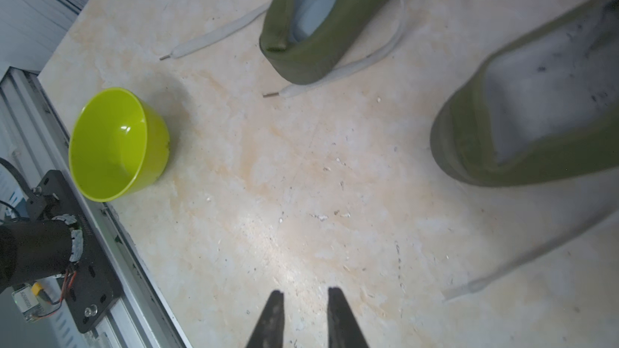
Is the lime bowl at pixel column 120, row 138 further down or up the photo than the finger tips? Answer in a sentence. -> The lime bowl at pixel column 120, row 138 is further up in the photo.
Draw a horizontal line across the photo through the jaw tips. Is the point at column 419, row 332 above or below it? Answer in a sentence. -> In the photo, the point at column 419, row 332 is below the jaw tips.
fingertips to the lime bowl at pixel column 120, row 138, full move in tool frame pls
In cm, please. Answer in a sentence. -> The fingertips will meet the lime bowl at pixel column 120, row 138 after a gripper-frame move of 23.1 cm left, 4.0 cm down and 21.5 cm forward.
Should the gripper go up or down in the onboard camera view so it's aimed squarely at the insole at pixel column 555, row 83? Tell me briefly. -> Needs to go up.
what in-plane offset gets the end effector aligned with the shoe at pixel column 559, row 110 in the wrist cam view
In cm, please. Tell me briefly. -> 17.9 cm right and 3.0 cm up in the gripper frame.
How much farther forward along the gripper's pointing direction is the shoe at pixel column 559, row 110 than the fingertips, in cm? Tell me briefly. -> Something like 11.1 cm.
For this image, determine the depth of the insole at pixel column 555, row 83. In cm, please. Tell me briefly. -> Looks like 18.1 cm.
